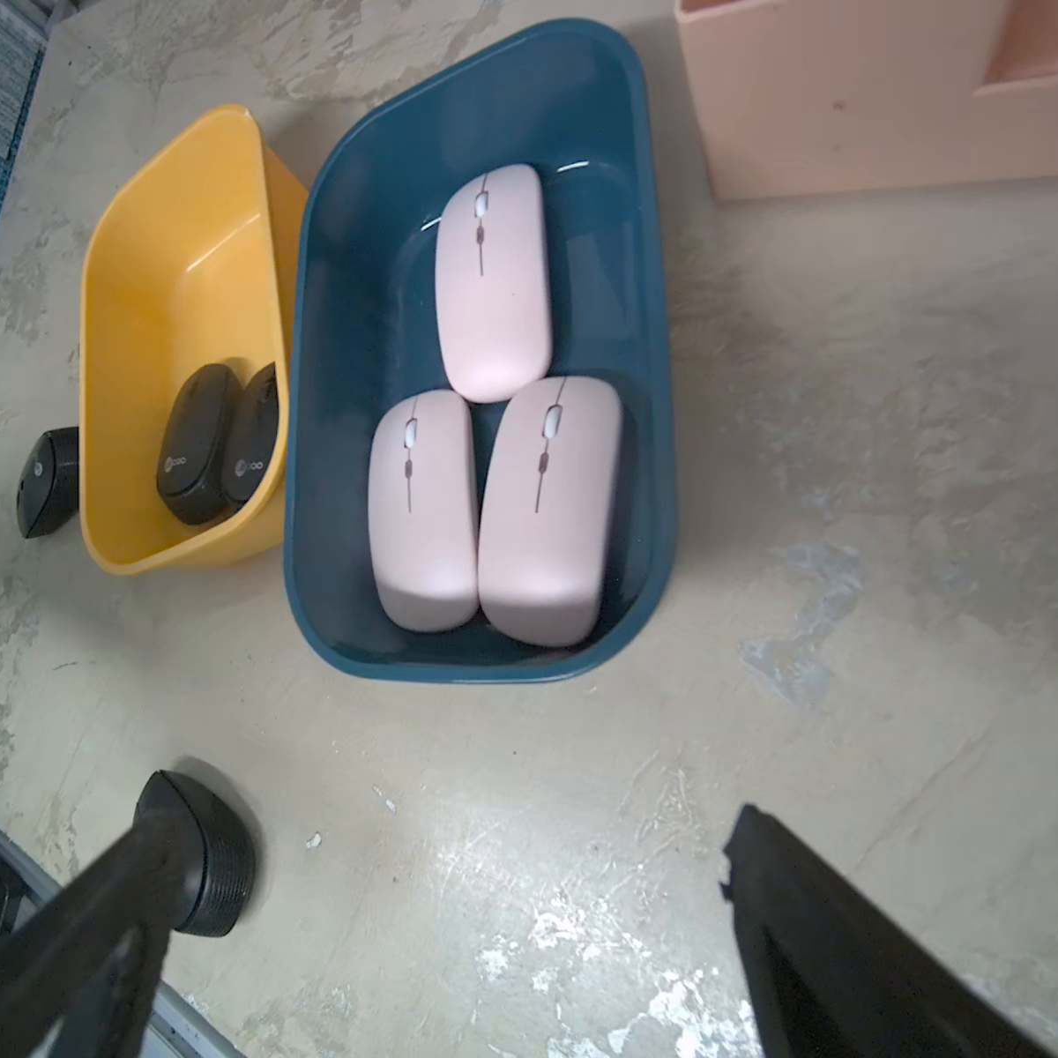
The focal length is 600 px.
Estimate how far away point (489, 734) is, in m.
0.274
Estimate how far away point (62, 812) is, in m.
0.416
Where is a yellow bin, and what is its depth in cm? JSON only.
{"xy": [189, 273], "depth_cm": 43.5}
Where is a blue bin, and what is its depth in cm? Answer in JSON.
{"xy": [542, 104], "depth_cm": 26.4}
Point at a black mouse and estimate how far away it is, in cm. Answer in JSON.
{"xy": [201, 416], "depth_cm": 37.1}
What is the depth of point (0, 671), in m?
0.485
